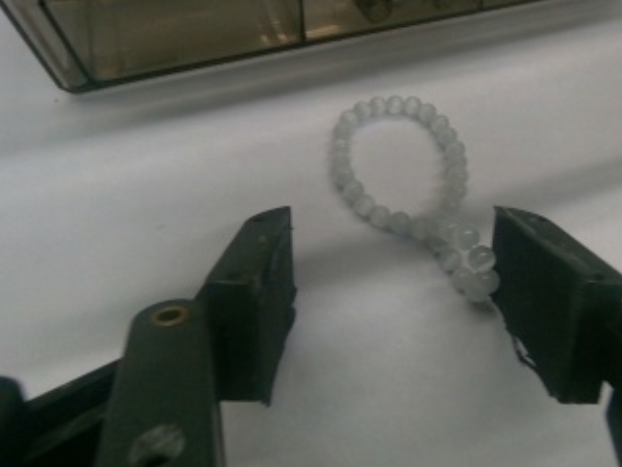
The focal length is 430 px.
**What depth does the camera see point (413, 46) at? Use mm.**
159 mm

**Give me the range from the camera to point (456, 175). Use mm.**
126 mm

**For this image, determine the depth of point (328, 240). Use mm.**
117 mm

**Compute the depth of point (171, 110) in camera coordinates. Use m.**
0.145 m

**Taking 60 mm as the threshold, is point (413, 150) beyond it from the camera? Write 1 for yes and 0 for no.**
1

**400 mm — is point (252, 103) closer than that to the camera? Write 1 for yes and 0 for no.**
1

